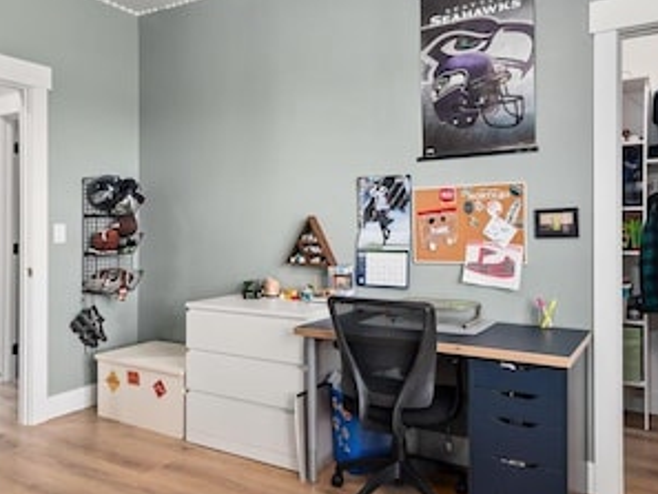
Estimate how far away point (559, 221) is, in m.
2.600
